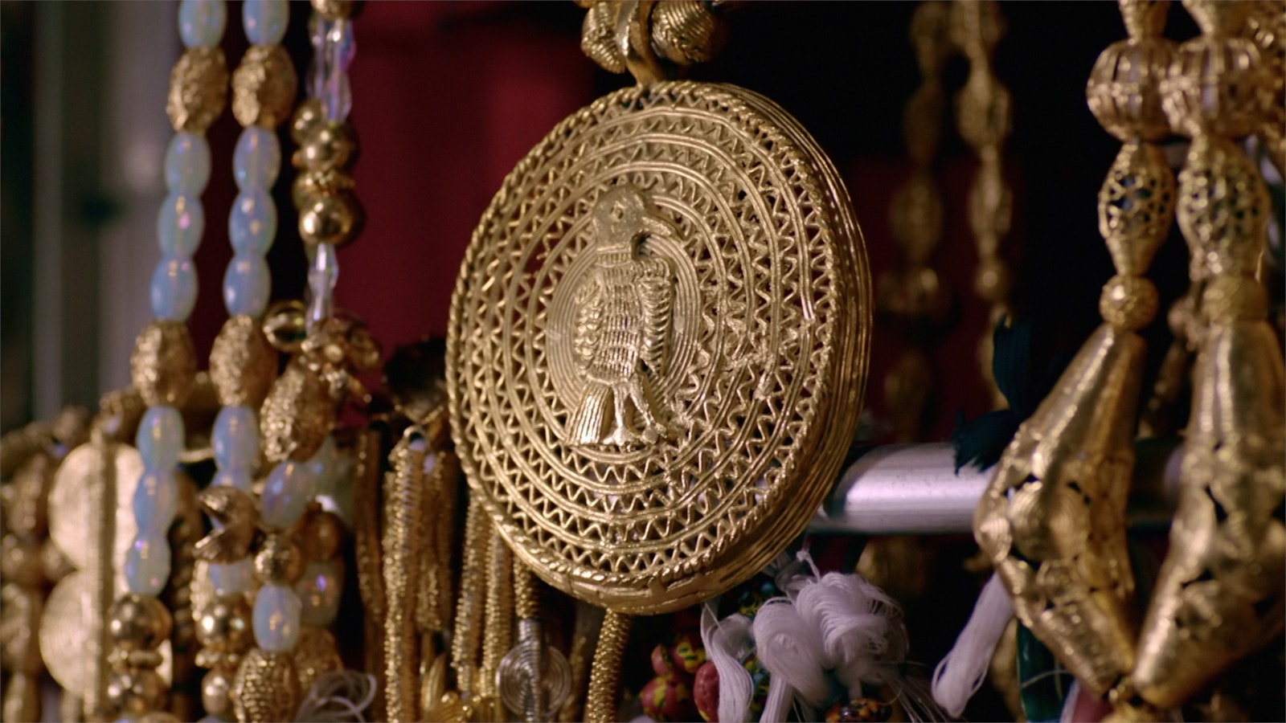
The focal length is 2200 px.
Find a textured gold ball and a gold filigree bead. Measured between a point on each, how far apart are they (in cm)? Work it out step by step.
Textured gold ball: at (1131, 87), depth ≈ 34.1 cm
Gold filigree bead: at (1217, 87), depth ≈ 33.4 cm
Offset across the image ≈ 1.1 cm
Depth offset = 34.1 - 33.4 = 0.7 cm
Straight-line distance = sqrt(offset across the image^2 + depth offset^2) = sqrt(1.1^2 + 0.7^2) = 1.3 cm
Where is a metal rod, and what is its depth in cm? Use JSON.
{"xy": [955, 496], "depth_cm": 37.3}
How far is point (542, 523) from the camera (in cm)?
41.5
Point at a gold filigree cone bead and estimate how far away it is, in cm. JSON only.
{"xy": [1071, 512], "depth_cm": 33.6}
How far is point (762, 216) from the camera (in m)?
0.40
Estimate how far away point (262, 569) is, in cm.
45.6
